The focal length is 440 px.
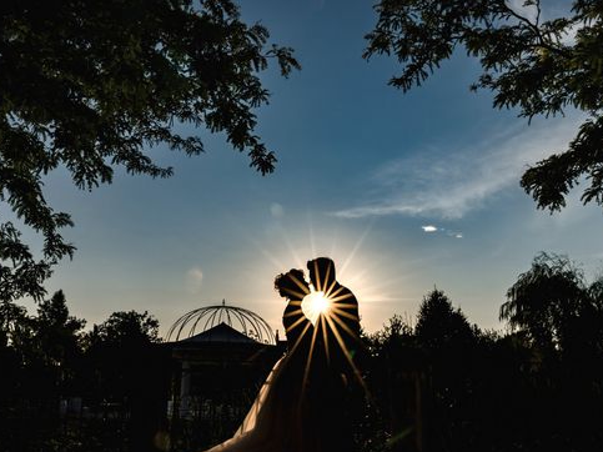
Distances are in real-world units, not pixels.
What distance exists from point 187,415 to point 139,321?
53790mm

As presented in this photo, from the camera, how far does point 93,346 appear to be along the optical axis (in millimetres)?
7239

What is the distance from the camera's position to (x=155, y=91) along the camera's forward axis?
6.90 metres

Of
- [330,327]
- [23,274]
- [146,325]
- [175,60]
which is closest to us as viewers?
[330,327]

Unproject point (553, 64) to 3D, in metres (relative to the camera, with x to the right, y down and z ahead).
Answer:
(6.29, -4.03, 11.37)

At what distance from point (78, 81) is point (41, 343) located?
4635 mm

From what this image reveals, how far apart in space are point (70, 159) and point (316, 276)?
23.2 ft

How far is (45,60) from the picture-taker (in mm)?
6353

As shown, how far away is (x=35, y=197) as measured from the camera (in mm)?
8945

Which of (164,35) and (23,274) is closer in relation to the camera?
(164,35)

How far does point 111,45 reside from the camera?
5.95 meters

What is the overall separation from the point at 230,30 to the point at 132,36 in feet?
4.73

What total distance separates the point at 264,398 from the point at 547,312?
75.4 ft

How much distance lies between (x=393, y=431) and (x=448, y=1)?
32.2 ft

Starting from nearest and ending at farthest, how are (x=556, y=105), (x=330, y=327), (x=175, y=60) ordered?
(x=330, y=327)
(x=175, y=60)
(x=556, y=105)

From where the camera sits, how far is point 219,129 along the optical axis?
22.0 feet

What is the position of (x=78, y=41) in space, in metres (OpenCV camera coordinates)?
(-3.21, -2.63, 6.21)

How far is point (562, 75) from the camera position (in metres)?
11.3

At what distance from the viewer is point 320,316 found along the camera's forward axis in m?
4.14

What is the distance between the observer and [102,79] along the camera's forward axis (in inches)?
258

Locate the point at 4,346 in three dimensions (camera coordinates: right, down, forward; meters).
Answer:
(-5.47, 2.22, 7.73)

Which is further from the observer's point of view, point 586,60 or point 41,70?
point 586,60

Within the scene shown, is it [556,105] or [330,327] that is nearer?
[330,327]
